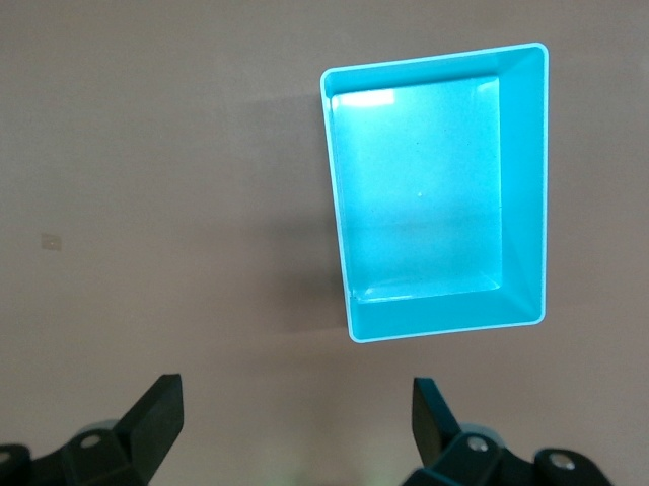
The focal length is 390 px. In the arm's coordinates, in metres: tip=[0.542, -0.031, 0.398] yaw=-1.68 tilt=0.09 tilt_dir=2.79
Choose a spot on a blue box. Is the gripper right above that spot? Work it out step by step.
Blue box: at (438, 139)
Going straight down, the gripper lands at: (322, 229)
Error right in the image ≈ 0.155 m
Error up in the image ≈ 0.123 m
Image right, in the arm's axes = (cos(yaw), sin(yaw)) = (cos(-1.68), sin(-1.68)) = (-0.109, -0.994)
Image up, in the arm's axes = (-sin(yaw), cos(yaw)) = (0.994, -0.109)
Move = error right × image right + error up × image up = 0.155 × (-0.109, -0.994) + 0.123 × (0.994, -0.109) = (0.105, -0.167) m
Goal = tip + move = (0.542, -0.031) + (0.105, -0.167) = (0.647, -0.198) m
Distance to move = √(0.105² + (-0.167)²) = 0.197 m
Lined up (within 0.02 m)? 0.197 ≥ 0.02, so no
